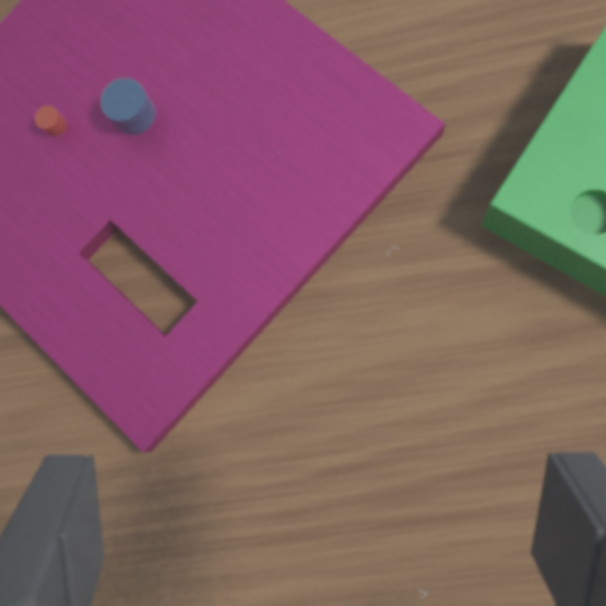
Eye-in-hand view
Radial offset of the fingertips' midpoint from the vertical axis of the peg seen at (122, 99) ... 157 millimeters
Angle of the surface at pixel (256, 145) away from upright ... 90°
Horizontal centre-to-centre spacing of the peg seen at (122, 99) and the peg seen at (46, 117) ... 32 millimeters
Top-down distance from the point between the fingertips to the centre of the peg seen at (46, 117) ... 175 millimeters
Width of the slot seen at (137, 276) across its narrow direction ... 18 millimeters
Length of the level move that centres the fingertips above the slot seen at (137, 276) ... 106 millimeters
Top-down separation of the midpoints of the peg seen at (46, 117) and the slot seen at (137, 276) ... 71 millimeters
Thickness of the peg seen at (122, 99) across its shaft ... 17 millimeters
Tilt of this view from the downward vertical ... 12°
